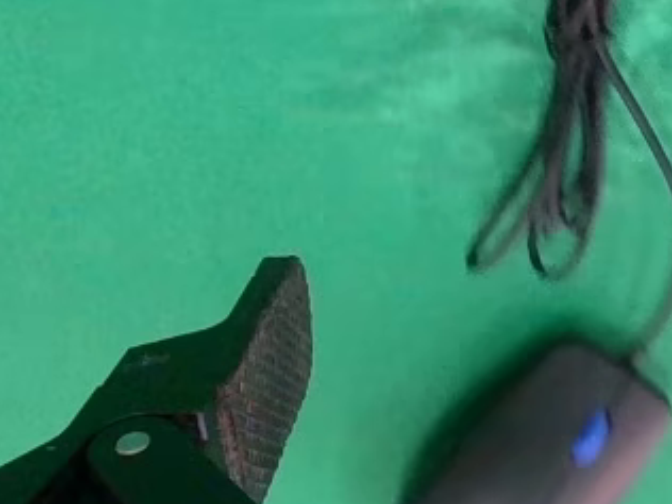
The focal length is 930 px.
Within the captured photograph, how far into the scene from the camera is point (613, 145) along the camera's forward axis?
0.773 ft

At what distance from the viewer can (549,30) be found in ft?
0.734

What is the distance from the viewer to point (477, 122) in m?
0.238

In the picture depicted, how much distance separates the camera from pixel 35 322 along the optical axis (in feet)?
0.887

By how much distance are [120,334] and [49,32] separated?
3.19 inches

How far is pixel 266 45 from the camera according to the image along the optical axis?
0.236m

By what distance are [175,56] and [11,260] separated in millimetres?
71

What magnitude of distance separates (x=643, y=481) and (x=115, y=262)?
0.548 feet

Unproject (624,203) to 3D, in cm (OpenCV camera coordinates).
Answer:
(7.8, -1.3, 24.3)

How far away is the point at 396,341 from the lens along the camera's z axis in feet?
0.869

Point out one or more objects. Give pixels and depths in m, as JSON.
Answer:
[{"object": "mouse", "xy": [530, 498], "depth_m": 0.262}]

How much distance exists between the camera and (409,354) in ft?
0.872

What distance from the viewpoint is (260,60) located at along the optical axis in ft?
0.780

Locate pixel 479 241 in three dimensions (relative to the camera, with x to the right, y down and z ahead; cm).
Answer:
(3.9, -0.3, 25.1)

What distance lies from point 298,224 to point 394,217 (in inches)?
0.99
